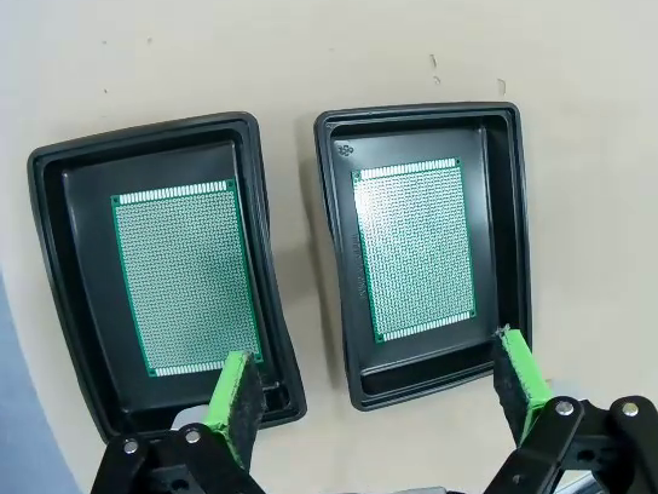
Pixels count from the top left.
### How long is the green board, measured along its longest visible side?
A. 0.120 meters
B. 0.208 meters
A.

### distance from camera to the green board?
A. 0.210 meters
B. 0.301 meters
B.

